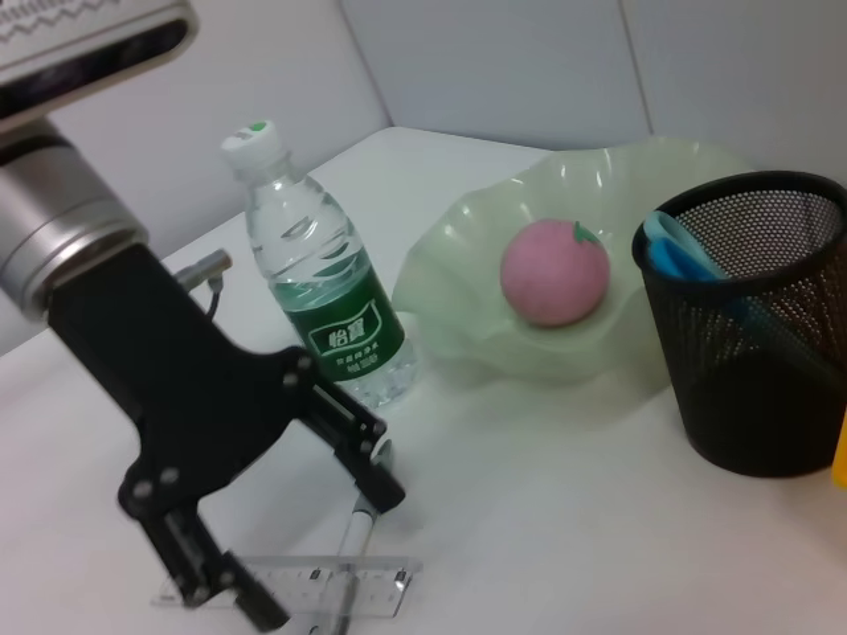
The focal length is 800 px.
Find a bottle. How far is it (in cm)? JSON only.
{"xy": [323, 304], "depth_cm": 44.1}
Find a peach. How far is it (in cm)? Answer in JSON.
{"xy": [555, 273], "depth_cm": 45.3}
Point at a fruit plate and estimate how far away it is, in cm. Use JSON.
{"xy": [463, 283], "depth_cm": 51.8}
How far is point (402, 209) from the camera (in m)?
0.72
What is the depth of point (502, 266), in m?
0.48
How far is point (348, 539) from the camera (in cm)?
38.9
